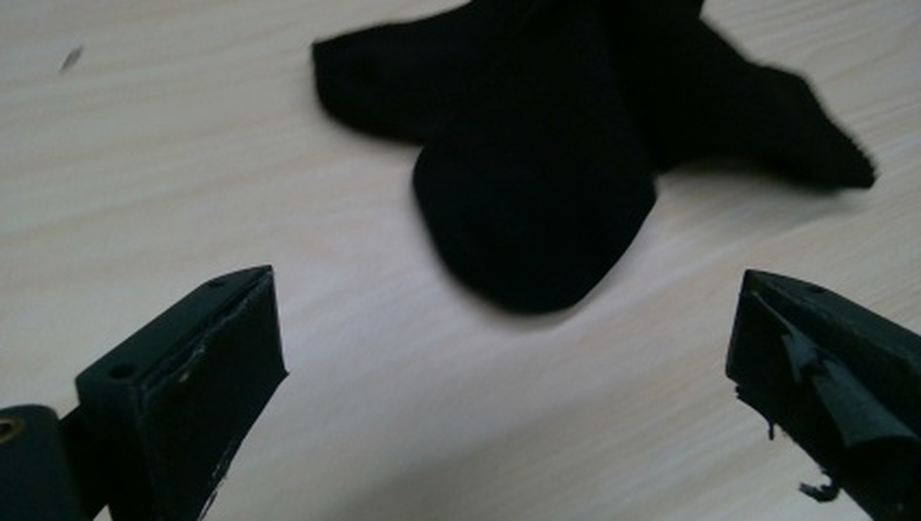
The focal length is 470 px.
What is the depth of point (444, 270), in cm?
16.8
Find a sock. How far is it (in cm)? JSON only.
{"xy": [533, 176], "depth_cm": 19.1}
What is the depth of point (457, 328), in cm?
15.7
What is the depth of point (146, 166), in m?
0.186
